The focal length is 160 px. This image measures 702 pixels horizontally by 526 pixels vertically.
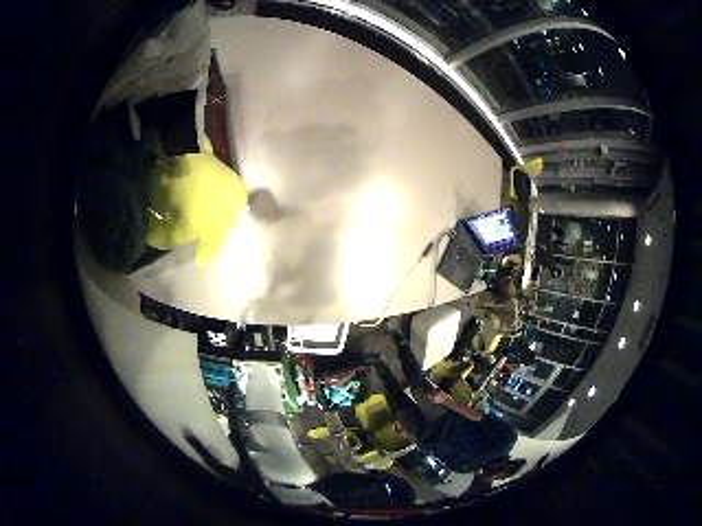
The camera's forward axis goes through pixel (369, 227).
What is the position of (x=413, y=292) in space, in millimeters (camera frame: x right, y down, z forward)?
(153, 275, 576)

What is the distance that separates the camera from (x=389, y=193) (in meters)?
0.500

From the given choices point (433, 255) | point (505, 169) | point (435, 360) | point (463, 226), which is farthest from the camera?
point (505, 169)

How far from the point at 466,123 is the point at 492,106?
6.932 feet

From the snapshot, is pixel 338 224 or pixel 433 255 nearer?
pixel 338 224

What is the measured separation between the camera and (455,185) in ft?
2.186

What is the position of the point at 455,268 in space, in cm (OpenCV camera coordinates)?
(37.1, 22.0, 67.5)

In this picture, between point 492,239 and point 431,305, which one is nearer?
point 431,305

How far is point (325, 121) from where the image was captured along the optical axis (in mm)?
391

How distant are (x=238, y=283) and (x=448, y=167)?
2.679ft

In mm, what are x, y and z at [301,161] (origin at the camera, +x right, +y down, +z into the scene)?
(-176, -144, 371)

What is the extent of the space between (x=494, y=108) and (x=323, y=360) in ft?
12.303

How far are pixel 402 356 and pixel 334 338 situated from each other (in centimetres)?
53.5

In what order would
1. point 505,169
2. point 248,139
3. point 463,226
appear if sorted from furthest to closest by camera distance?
point 505,169, point 463,226, point 248,139

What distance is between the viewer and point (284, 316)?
1.181 ft

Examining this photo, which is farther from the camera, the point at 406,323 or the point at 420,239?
the point at 406,323

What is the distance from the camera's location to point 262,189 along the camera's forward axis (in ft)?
1.087

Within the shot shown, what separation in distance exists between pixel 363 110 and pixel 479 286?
1.091 m

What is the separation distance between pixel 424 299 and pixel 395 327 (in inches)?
40.48

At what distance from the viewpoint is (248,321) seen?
313 millimetres

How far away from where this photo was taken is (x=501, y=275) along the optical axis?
49.44 inches

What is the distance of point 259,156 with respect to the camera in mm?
321

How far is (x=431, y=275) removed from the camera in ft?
2.026
